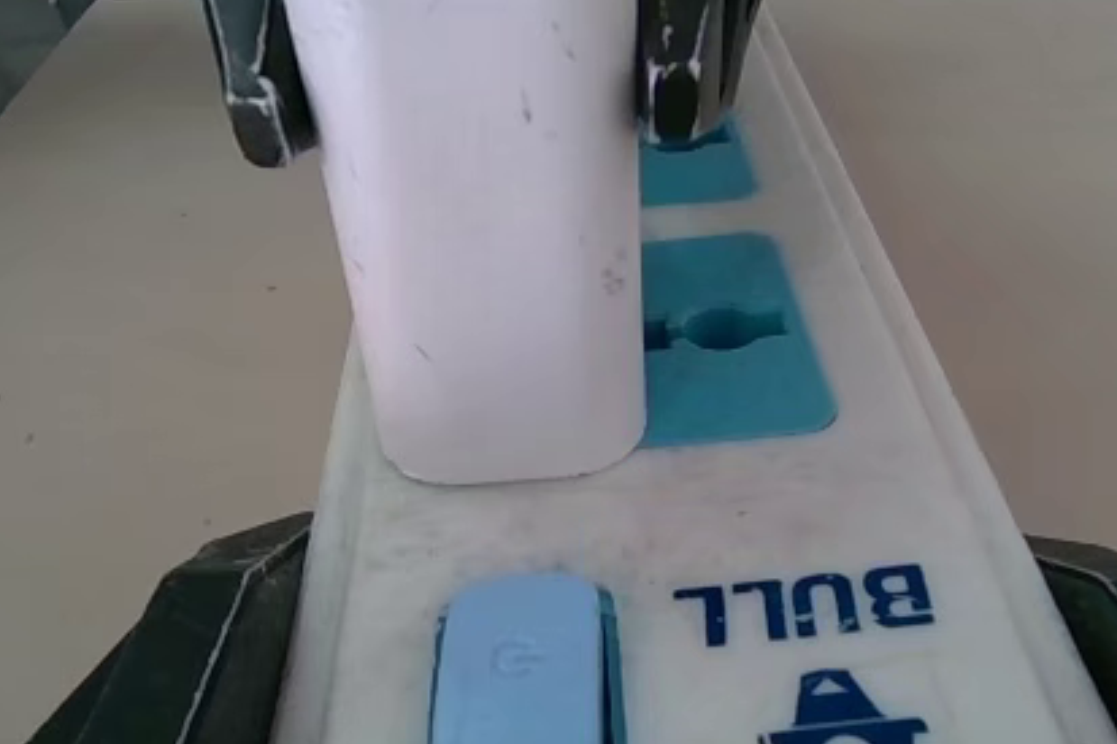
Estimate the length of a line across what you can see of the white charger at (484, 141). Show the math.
Actual size ≈ 2.2 cm
Opposite edges: (321, 144), (638, 139)
Size in pixels = sqrt((638 - 321)^2 + (144 - 139)^2) = 317 px
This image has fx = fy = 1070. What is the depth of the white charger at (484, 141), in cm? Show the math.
Depth = focal length * actual size / size in pixels = 1070 * 2.2 / 317 = 7.4 cm
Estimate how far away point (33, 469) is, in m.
0.159
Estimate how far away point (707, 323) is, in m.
0.103
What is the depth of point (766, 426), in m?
0.090
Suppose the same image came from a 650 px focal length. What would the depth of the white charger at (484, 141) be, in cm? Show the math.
Depth = focal length * actual size / size in pixels = 650 * 2.2 / 317 = 4.5 cm
